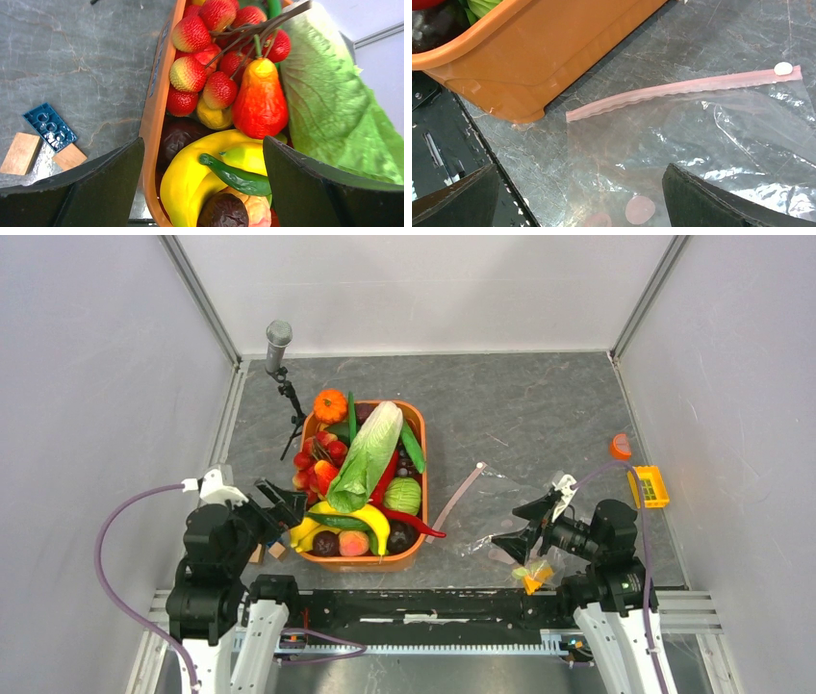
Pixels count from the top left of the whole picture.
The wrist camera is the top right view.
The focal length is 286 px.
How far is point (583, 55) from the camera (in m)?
0.330
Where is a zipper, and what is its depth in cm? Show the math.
Location: (681, 88)
Endpoints: (566, 112), (800, 69)
Span in pixels = √((800 − 566)² + (112 − 69)²) = 238 px
Real span ≈ 26.0 cm
Distance = focal length × real span / span in pixels = 286 × 26.0 / 238 = 31.2 cm
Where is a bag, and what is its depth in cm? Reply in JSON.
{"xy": [700, 149], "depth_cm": 29.8}
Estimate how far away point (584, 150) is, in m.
0.340
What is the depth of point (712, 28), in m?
0.353
